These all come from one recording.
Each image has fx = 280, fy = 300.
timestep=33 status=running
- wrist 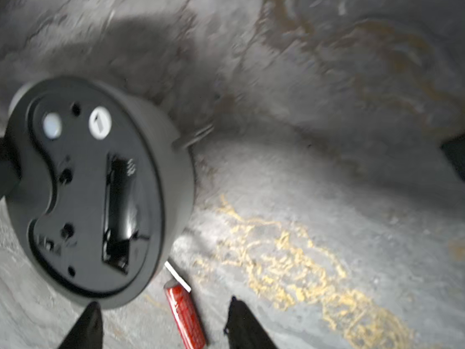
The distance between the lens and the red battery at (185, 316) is one hundred eighty millimetres.
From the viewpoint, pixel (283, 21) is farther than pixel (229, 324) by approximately forty millimetres.
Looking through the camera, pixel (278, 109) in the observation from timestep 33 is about one hundred forty-nine millimetres away.
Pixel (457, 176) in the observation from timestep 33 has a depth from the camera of one hundred thirty-six millimetres.
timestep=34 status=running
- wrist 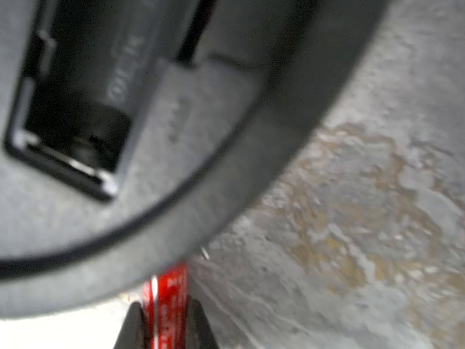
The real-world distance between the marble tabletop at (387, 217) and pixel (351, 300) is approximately twenty-eight millimetres.
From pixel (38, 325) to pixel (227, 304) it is seventy-three millimetres.
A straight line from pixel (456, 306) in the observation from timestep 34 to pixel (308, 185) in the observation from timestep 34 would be fifty-eight millimetres long.
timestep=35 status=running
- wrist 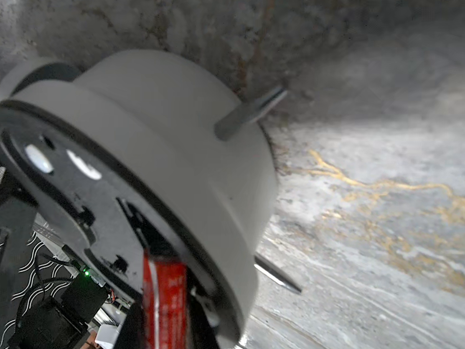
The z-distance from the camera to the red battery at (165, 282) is seventy-five millimetres.
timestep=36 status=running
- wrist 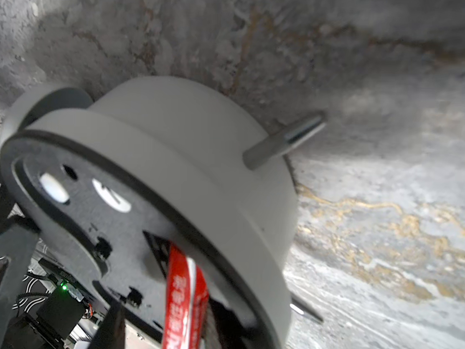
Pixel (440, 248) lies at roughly one hundred eight millimetres from the camera.
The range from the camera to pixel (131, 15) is ninety-four millimetres.
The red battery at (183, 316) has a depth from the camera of eighty millimetres.
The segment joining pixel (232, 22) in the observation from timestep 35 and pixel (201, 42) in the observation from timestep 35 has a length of thirteen millimetres.
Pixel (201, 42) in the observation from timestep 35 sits ninety-two millimetres from the camera.
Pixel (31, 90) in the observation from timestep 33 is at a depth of one hundred twenty-seven millimetres.
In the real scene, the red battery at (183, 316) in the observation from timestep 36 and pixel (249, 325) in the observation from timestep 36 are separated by twenty millimetres, point to point.
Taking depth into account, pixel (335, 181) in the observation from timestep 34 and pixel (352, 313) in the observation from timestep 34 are forty-three millimetres apart.
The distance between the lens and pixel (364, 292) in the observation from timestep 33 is one hundred fifty-seven millimetres.
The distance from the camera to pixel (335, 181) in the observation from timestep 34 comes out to ninety-four millimetres.
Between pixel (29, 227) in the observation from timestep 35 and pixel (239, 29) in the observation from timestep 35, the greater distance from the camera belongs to pixel (29, 227) in the observation from timestep 35.
